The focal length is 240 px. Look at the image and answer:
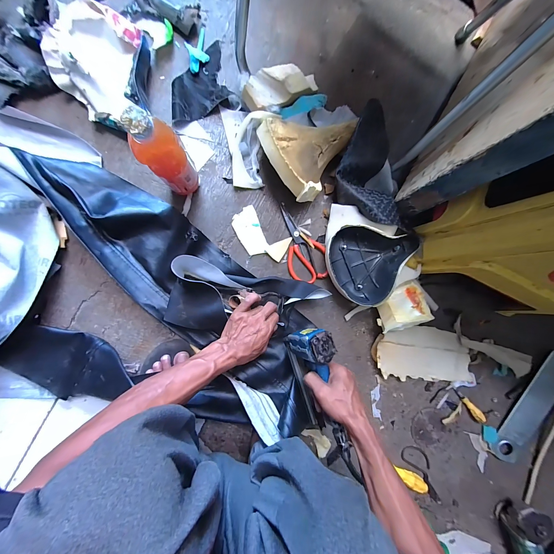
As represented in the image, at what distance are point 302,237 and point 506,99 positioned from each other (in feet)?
1.25

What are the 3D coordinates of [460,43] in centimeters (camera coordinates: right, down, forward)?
(45.8, -58.3, 59.9)

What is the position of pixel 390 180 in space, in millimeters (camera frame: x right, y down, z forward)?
(254, -215, 536)

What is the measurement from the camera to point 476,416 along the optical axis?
1.993ft

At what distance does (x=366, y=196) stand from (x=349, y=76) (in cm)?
31.6

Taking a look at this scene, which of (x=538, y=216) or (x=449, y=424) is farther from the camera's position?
(x=449, y=424)

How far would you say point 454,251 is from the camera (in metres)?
0.48

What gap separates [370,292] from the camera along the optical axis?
0.55 meters

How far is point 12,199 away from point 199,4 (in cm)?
56.1

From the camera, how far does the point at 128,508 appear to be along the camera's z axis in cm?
14.5

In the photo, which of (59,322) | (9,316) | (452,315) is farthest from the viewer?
(452,315)

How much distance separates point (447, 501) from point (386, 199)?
78.2 centimetres

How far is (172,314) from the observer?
488 millimetres

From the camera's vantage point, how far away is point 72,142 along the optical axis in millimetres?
508

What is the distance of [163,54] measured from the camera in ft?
1.70

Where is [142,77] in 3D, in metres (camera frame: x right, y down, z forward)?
(-0.275, -0.407, 0.489)

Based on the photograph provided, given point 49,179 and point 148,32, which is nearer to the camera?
point 49,179

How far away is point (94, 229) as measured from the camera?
0.49 m

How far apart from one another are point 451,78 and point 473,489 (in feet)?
3.46

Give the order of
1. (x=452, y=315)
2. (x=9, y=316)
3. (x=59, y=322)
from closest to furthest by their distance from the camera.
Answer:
(x=9, y=316) < (x=59, y=322) < (x=452, y=315)

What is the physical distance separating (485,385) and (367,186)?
1.981ft

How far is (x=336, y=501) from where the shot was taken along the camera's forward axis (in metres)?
0.21

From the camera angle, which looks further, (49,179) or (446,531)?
(446,531)
